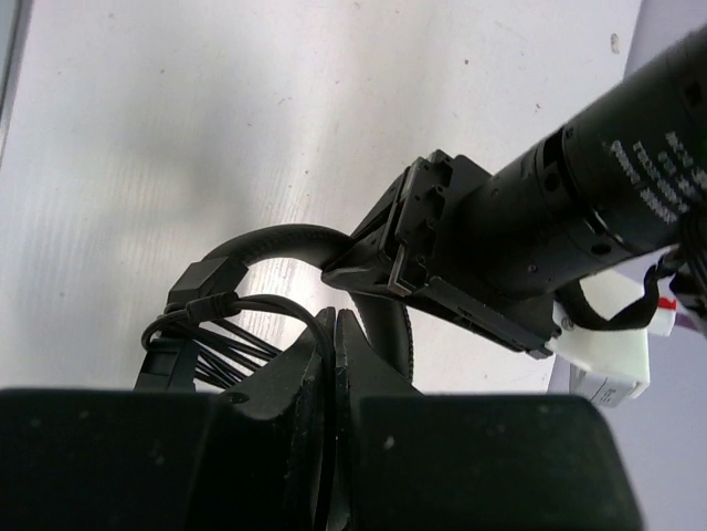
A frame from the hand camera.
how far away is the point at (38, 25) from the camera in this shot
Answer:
Roughly 23.7 centimetres.
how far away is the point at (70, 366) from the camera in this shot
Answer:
Roughly 27.2 centimetres.
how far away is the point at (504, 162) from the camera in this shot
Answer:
Roughly 51.3 centimetres.
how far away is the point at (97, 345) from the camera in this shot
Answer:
Roughly 27.9 centimetres.
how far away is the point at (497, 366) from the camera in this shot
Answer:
Roughly 57.5 centimetres.
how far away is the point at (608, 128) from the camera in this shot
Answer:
Roughly 13.3 centimetres.
